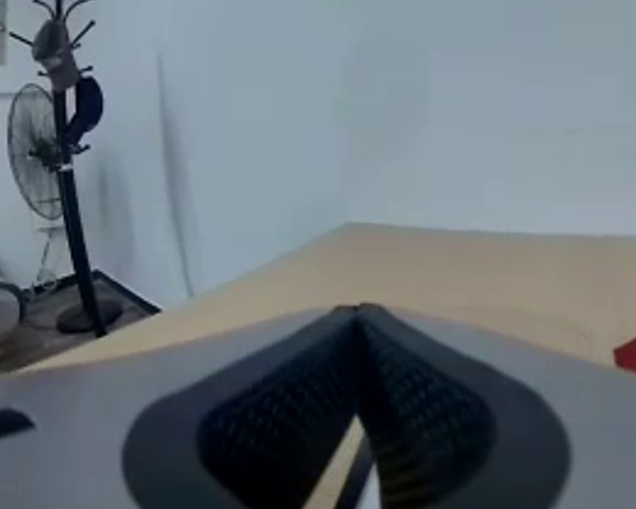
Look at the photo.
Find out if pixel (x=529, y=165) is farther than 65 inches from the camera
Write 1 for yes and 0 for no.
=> 0
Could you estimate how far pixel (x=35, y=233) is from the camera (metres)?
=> About 2.387 metres
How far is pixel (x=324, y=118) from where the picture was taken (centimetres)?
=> About 100.8 centimetres
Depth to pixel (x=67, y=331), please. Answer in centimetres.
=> About 206.3 centimetres
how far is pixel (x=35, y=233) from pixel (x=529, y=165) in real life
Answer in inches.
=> About 117.5 inches
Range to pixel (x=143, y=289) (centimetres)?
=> About 225.4 centimetres
